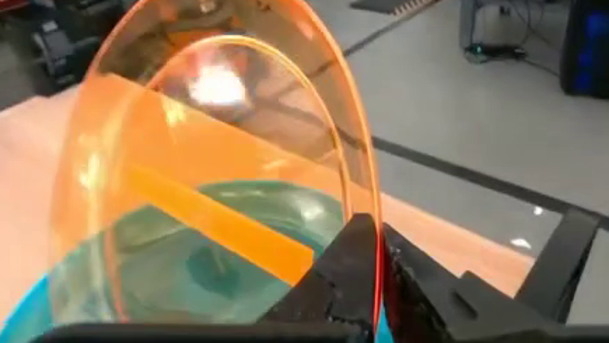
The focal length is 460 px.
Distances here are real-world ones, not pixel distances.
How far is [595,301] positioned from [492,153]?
0.698 m

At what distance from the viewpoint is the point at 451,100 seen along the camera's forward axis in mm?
2133

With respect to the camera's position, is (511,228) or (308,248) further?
(511,228)

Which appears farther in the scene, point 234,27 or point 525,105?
point 525,105

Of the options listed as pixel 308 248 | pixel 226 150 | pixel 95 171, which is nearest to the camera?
pixel 308 248

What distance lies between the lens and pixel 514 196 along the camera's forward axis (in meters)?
1.600

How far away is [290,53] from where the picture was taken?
0.458 ft

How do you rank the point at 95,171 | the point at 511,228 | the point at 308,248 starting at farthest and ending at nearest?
the point at 511,228 → the point at 95,171 → the point at 308,248

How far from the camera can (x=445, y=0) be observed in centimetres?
318.9

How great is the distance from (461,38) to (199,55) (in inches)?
104.39

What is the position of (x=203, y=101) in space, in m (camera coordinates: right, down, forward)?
(-0.036, -0.025, 0.161)

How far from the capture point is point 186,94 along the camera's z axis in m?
0.165

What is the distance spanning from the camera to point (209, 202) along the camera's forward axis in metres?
0.152

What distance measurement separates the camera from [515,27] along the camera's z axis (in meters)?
2.467

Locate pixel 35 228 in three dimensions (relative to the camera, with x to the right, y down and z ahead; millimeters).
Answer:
(-146, 31, 252)

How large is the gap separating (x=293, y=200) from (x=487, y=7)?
9.387 feet

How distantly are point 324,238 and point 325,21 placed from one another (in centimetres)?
319.6

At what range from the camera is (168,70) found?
6.63 inches

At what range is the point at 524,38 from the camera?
2396 millimetres

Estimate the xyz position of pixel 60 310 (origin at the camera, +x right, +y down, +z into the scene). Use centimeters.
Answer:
(-8.9, 5.1, 17.2)

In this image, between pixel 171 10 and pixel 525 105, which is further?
pixel 525 105

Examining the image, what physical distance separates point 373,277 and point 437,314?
1.5 centimetres

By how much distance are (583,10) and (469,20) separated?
0.681m
